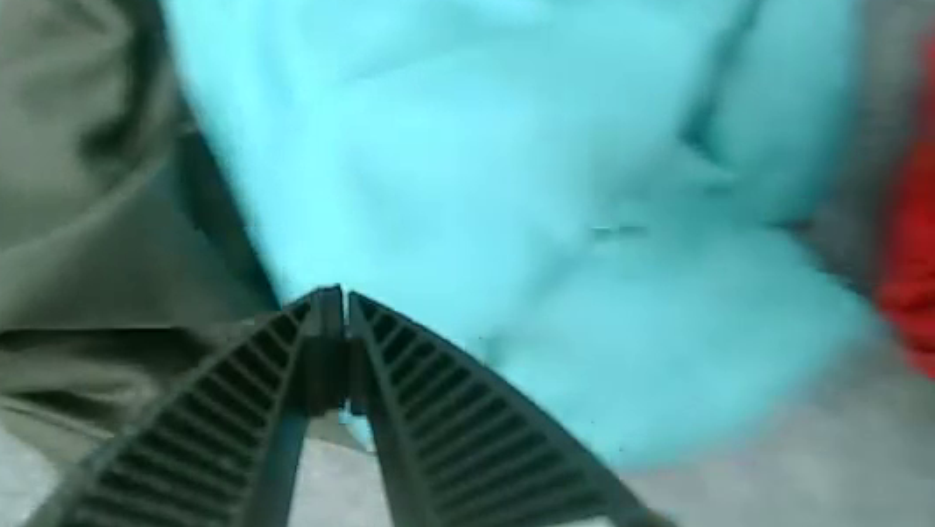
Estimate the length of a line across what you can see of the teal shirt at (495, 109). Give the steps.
Physical size: about 17.7 cm
Opposite edges: (200, 123), (852, 93)
Apparent size = sqrt((852 - 200)^2 + (123 - 93)^2) = 653 px
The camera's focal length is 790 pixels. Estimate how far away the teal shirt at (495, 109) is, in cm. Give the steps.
Depth = focal length * physical size / apparent size = 790 * 17.7 / 653 = 21.4 cm
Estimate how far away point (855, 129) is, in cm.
21.1
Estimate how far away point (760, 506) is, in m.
0.21
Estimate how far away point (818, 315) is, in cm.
20.5
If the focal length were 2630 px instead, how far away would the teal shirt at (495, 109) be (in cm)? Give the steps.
Depth = focal length * physical size / apparent size = 2630 * 17.7 / 653 = 71.3 cm
